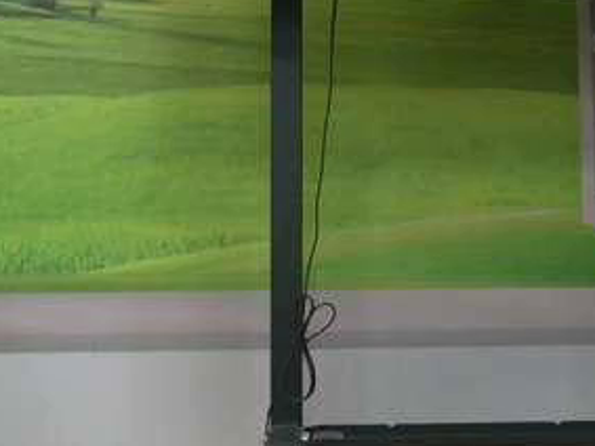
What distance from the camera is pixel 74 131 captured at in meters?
1.266

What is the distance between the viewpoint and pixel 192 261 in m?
1.219

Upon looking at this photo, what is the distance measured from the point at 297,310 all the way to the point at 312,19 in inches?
18.05

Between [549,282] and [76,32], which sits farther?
[76,32]

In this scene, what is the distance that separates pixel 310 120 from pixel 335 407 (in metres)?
0.417

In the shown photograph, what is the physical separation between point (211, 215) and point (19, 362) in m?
0.340

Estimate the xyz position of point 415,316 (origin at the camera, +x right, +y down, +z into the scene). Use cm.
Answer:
(16.9, 13.5, 117.8)

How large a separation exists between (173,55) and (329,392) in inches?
21.24

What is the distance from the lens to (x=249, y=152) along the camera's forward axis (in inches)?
48.86

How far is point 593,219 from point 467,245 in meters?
0.192

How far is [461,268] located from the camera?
1.185m

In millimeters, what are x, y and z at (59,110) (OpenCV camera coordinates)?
(-336, -157, 1273)

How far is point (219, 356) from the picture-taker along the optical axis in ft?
3.909

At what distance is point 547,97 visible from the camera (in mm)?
1220

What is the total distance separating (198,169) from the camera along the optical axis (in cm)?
124.2

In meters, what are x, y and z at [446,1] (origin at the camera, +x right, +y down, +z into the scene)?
(0.224, -0.328, 1.258)

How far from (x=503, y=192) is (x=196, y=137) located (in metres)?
0.453

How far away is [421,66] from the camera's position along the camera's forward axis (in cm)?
124.3

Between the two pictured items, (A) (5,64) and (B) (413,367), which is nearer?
(B) (413,367)

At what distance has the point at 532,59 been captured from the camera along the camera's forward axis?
1.232 meters

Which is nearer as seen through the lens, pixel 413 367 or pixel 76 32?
pixel 413 367
